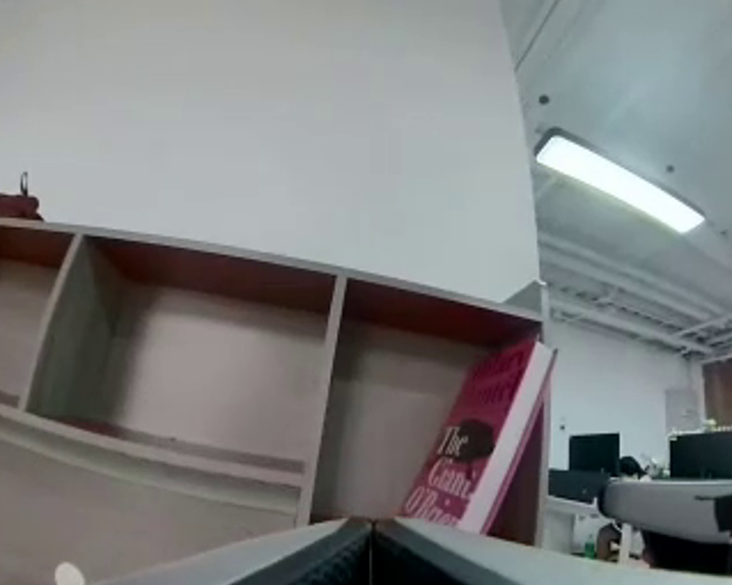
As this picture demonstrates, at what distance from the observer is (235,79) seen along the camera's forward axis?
2.160 feet

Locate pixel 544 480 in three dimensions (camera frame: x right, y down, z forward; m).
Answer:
(0.201, 0.203, 0.321)

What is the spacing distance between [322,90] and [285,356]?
551 millimetres

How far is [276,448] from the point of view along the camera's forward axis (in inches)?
16.07

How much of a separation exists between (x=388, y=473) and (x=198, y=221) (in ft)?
1.541

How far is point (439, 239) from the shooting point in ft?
1.905

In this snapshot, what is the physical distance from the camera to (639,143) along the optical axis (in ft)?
5.730

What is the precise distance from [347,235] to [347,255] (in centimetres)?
3.7

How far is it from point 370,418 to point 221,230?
14.14 inches

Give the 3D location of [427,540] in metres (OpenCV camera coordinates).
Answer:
(0.017, 0.068, 0.080)

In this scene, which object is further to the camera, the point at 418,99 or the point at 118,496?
the point at 418,99

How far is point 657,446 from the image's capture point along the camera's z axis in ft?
11.013

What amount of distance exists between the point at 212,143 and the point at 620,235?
3.012 m

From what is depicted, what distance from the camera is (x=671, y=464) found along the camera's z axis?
5.626 ft

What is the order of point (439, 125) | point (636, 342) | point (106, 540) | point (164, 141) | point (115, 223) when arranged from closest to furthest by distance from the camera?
point (106, 540)
point (115, 223)
point (164, 141)
point (439, 125)
point (636, 342)

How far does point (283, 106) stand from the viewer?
64.4cm

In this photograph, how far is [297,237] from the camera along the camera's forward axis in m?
0.534

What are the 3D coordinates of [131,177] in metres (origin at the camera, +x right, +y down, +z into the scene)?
(-0.396, -0.208, 0.529)

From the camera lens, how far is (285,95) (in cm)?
65.8

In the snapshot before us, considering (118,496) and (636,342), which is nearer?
(118,496)

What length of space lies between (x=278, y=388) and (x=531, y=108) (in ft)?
6.756

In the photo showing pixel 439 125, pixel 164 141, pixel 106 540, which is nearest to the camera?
pixel 106 540
